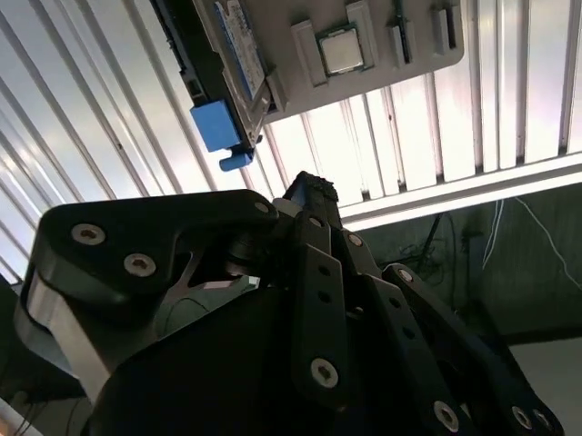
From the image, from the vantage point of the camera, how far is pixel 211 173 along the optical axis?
0.395 metres

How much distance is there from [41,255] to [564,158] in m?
0.445

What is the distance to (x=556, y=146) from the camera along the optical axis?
0.358 metres

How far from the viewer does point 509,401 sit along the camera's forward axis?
3.15 inches

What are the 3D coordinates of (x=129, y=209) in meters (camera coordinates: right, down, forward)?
(-0.037, -0.002, 0.084)

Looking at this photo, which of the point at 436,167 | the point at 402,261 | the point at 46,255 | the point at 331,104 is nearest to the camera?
the point at 46,255

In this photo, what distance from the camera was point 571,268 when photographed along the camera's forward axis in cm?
147.6

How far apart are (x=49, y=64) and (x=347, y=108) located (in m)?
0.290

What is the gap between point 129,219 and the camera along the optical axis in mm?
82

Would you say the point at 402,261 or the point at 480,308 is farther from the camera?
the point at 480,308

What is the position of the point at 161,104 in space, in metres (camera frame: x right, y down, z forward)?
(-0.127, -0.112, 0.357)

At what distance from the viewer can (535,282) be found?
152.0 centimetres

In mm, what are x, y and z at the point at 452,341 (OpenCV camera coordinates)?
(44, 34, 97)

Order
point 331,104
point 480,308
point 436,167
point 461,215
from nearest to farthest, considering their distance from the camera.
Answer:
point 331,104, point 436,167, point 461,215, point 480,308

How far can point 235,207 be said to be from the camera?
105 millimetres

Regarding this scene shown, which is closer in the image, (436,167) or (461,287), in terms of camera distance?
(436,167)

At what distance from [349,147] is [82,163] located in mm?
292

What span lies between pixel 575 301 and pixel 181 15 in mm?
1968

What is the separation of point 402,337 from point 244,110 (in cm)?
16.6

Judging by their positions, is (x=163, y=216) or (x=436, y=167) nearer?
(x=163, y=216)

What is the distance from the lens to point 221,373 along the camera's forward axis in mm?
63

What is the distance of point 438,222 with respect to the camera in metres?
1.358

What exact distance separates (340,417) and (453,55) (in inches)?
13.09
